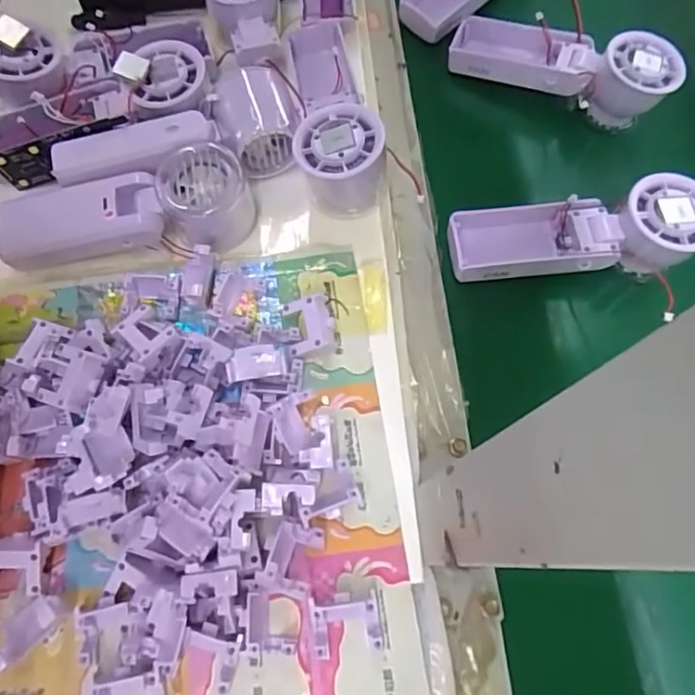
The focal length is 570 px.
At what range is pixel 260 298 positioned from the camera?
0.370 metres

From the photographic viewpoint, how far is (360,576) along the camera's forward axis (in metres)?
0.323

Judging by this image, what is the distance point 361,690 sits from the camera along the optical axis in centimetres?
30.9

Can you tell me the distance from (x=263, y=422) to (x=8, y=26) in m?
0.330

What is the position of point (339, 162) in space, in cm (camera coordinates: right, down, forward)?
(-0.5, -11.7, 34.7)

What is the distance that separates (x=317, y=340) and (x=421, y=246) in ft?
0.379

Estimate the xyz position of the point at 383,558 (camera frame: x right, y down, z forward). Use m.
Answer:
(0.018, 0.112, 0.326)

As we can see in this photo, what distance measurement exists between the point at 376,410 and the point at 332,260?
0.102 meters

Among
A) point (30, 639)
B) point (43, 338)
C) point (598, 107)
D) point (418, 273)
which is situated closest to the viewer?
point (30, 639)

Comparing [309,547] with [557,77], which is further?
[557,77]

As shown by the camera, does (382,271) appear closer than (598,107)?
Yes

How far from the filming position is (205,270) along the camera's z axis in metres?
0.369

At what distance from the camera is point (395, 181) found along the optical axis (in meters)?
0.409

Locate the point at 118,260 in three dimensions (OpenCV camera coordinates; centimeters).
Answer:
(-15.8, -6.1, 37.9)

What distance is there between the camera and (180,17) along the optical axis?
0.429 m

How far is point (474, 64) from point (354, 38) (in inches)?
3.93

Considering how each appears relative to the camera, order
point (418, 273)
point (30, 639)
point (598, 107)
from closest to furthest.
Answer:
point (30, 639) < point (418, 273) < point (598, 107)

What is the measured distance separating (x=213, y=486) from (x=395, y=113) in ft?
1.013

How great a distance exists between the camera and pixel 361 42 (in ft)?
1.445

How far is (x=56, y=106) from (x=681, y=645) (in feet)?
2.068

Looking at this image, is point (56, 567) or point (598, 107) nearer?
point (56, 567)

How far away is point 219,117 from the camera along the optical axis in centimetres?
37.9

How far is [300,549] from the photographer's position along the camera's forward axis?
32.5 centimetres
